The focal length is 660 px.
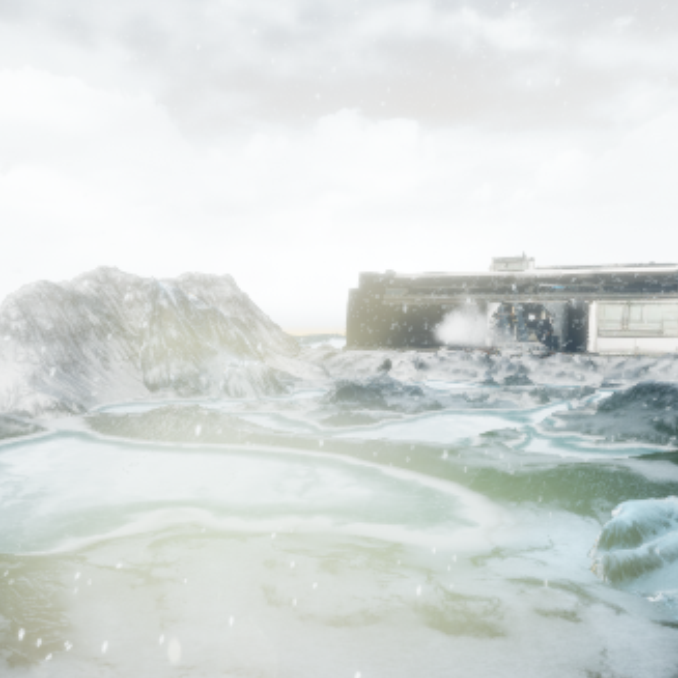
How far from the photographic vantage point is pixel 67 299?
30314mm

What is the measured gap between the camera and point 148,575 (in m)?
9.57

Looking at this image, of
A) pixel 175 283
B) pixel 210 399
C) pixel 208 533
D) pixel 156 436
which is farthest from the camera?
pixel 175 283

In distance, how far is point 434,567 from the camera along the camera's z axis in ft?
33.4

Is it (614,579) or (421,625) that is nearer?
(421,625)

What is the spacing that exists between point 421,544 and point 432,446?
611 centimetres

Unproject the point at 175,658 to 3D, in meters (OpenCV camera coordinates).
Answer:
(-1.92, 3.75, 7.33)

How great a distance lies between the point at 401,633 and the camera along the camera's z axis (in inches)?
317

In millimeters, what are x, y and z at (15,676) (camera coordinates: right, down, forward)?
(-3507, 3676, 6583)

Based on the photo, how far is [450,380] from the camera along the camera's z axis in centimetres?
3434

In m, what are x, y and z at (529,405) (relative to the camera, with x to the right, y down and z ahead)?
(7.21, 2.69, 26.58)

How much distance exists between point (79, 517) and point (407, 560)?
23.1ft

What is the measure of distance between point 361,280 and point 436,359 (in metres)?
10.8

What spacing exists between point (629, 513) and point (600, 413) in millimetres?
12339

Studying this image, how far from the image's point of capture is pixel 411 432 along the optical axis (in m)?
22.9

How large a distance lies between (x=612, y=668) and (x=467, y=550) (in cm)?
413

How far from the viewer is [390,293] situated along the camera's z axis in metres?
42.6

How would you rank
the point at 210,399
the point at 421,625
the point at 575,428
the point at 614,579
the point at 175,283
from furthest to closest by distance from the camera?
1. the point at 175,283
2. the point at 210,399
3. the point at 575,428
4. the point at 614,579
5. the point at 421,625

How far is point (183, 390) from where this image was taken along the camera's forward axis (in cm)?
2834

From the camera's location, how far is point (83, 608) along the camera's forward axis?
8543 mm

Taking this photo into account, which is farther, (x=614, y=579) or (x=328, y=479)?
(x=328, y=479)

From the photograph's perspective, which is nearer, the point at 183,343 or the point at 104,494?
the point at 104,494

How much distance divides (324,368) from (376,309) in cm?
685
